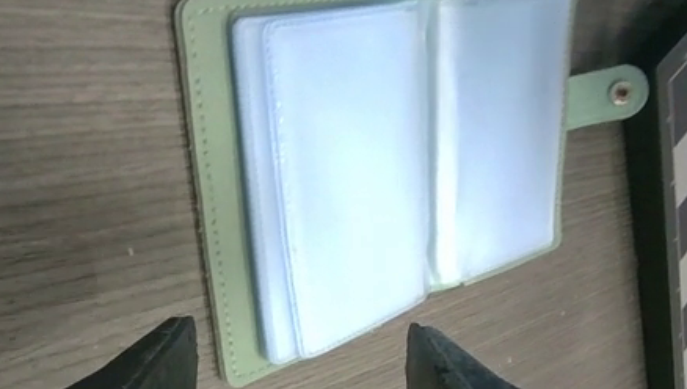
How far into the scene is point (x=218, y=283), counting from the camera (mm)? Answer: 177 millimeters
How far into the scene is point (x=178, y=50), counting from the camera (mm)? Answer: 161 millimeters
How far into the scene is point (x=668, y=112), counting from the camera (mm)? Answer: 315 millimeters
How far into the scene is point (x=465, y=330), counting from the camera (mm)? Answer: 269 millimeters
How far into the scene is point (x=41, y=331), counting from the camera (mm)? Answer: 148 millimeters
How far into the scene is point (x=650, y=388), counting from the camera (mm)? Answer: 424 millimeters
